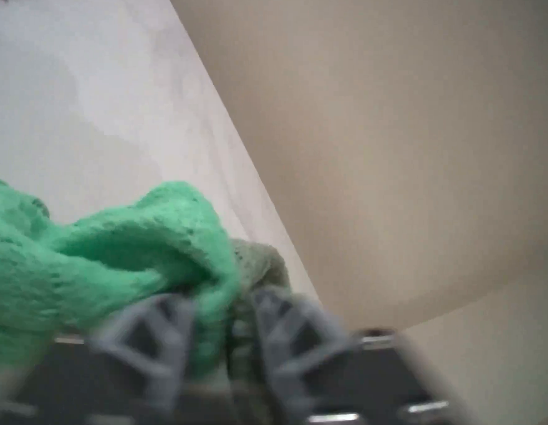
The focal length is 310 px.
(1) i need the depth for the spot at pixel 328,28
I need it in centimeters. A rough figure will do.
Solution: Approximately 84 centimeters.
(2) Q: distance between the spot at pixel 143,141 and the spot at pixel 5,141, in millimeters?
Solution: 154 millimeters or so.
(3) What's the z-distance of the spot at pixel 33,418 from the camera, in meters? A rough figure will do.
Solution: 0.04 meters from the camera.
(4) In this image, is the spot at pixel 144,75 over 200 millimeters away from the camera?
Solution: Yep
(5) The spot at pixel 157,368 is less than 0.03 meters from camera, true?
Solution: Nope
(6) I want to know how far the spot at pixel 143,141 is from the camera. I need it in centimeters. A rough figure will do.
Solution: It's roughly 28 centimeters from the lens.
